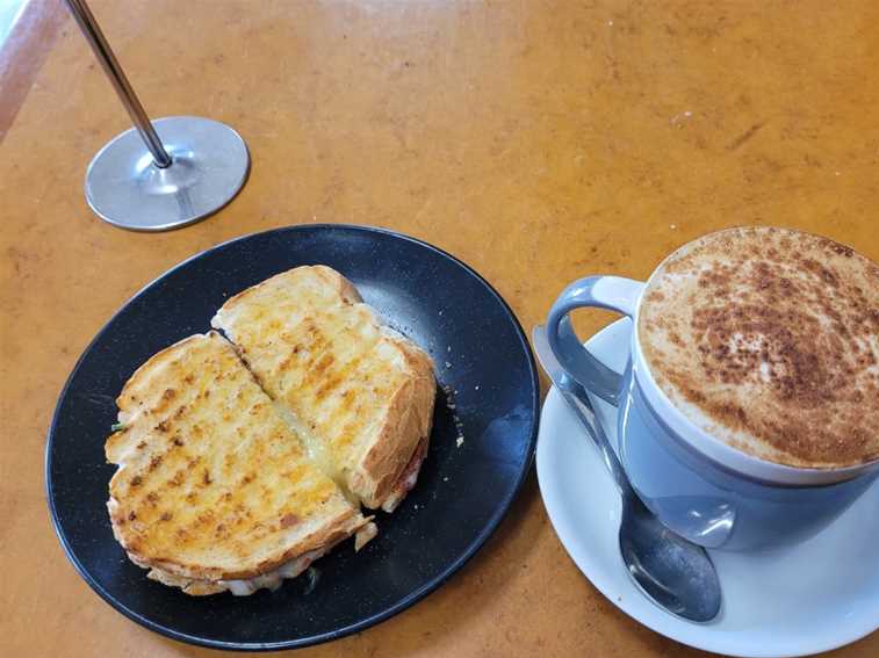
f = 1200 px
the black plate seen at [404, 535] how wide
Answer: 0.201m
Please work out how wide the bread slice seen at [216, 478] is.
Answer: 0.080m
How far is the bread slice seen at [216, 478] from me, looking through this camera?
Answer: 0.478m
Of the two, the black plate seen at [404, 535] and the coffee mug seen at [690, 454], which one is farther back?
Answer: the black plate
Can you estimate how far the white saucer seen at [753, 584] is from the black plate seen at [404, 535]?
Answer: 0.131m
